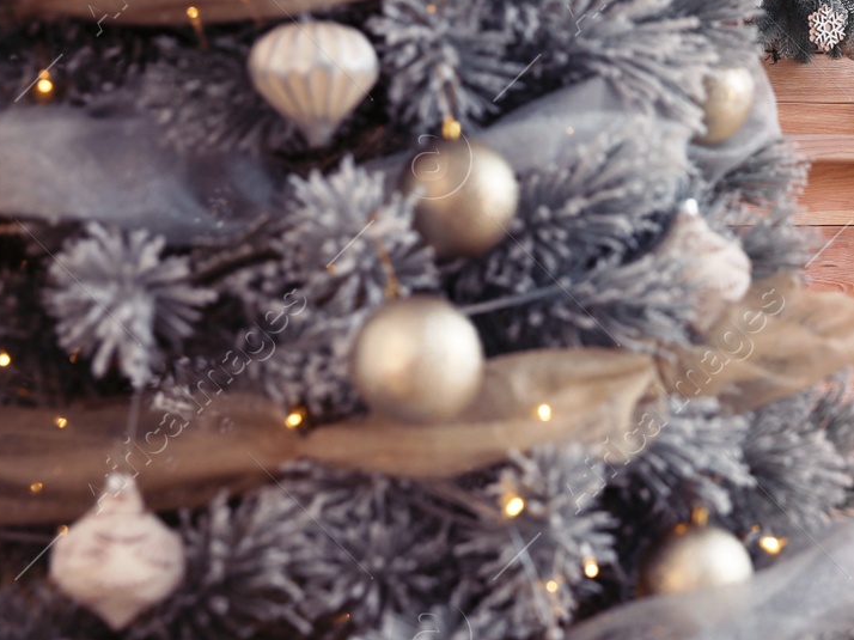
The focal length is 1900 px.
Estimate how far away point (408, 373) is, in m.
1.239
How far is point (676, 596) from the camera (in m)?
1.313
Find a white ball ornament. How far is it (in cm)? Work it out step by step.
Position in the image: (119, 555)
Opposite edges: (105, 621), (135, 482)
Size in the image = sqrt((135 - 105)**2 + (621 - 482)**2) = 142 px
Actual size ~ 9.3 cm
Depth = focal length * actual size / size in the image = 1900 * 9.3 / 142 = 124.4 cm
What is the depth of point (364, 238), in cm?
125.6
